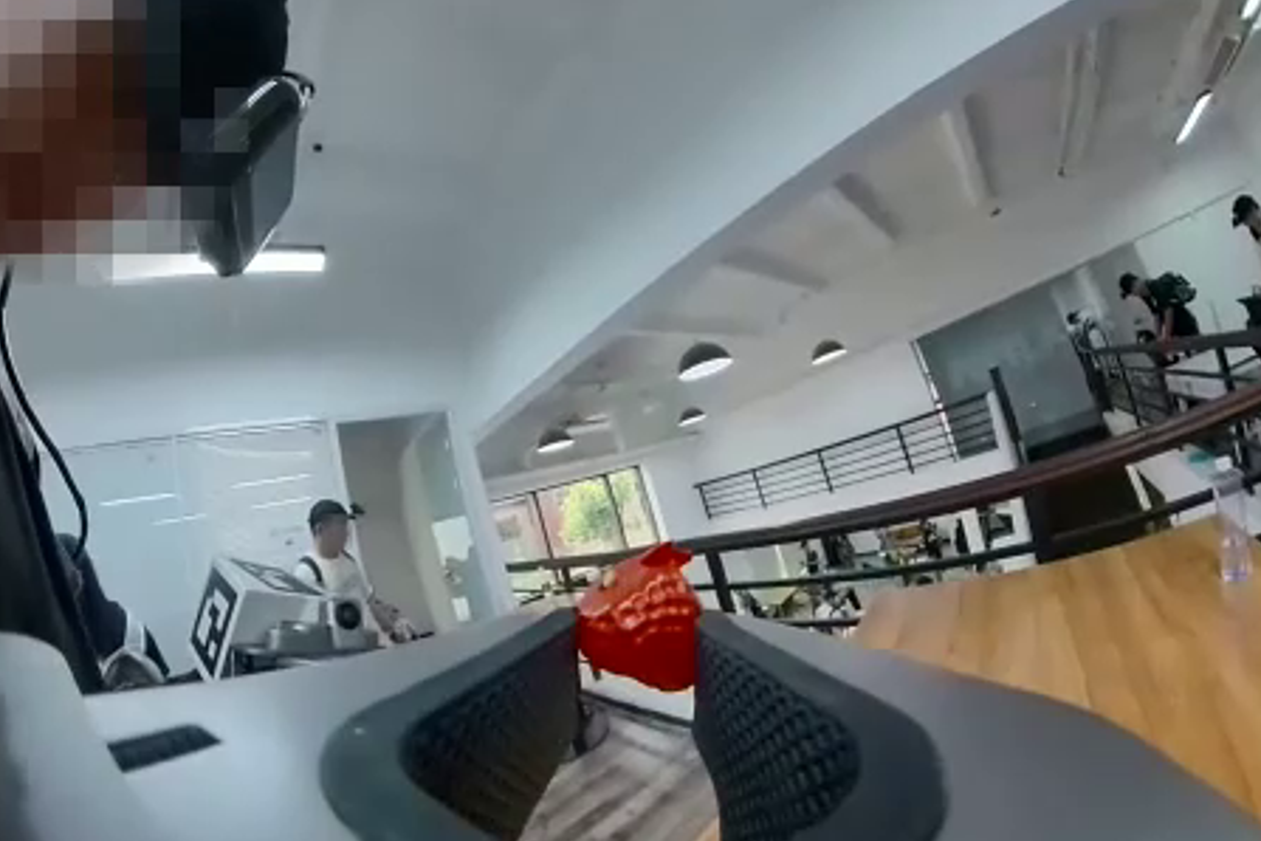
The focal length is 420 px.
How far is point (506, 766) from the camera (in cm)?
7.2
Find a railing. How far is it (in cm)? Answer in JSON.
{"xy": [1008, 492], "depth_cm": 66.6}
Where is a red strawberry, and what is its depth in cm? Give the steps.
Location: (641, 619)
Endpoints: (633, 678), (643, 554)
Size in the image = √((643 - 633)² + (678 - 554)²) = 124 px
Physical size ≈ 3.2 cm
Depth = focal length × physical size / size in the image = 420 × 3.2 / 124 = 10.8 cm
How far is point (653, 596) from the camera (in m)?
0.10
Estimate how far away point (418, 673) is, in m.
0.07
